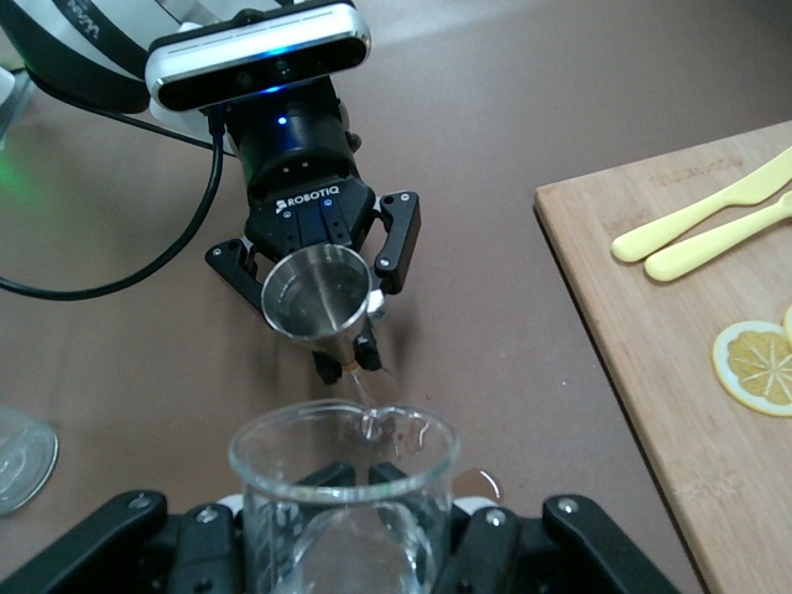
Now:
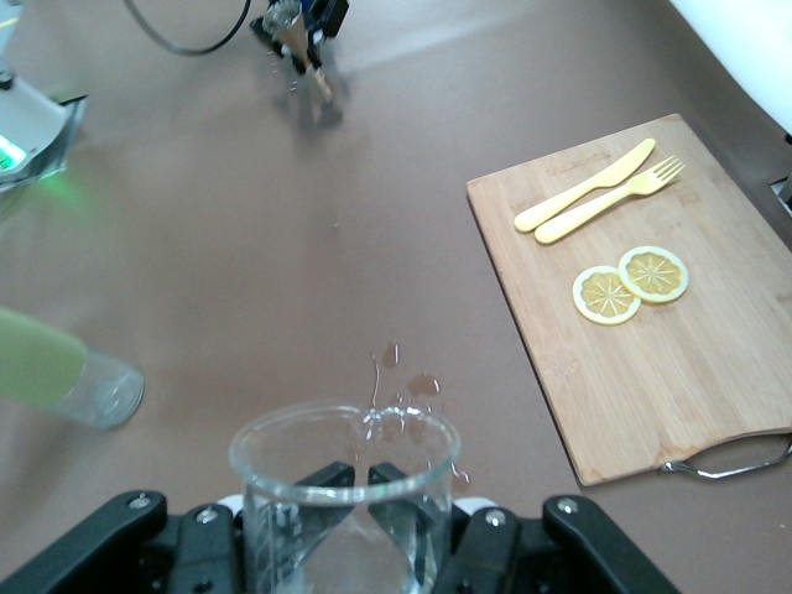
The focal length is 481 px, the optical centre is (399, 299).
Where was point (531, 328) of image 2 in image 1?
[651, 412]
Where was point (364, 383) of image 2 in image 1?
hidden
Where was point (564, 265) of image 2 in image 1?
[694, 316]
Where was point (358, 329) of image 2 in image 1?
[377, 390]
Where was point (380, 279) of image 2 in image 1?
[411, 316]
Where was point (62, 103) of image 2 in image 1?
[12, 71]
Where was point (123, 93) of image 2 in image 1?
hidden
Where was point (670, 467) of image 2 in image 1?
out of view
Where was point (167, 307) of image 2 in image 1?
[109, 336]
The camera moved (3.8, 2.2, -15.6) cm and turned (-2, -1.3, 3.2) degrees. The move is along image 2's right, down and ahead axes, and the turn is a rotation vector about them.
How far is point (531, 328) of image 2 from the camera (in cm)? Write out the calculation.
Match in image 1: (651, 412)
Lens distortion: small
Without the rotation = (651, 412) rotated by (2, 1.3, -3.2) degrees = (669, 381)
Shift in x = 669 - 531 = 138 px
Pixels from centre = 669 - 399 = 270 px
Depth = (focal length * move right - pixels from centre * move ahead) / shift = (481 * 3.8 - 270 * (-15.6)) / 138 = (1827.8 - (-4212)) / 138 = 6039.8 / 138 = 43.8 cm
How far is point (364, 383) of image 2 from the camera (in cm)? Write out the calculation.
Match in image 1: hidden, so can't triangulate
Estimated depth ~ 47.1 cm
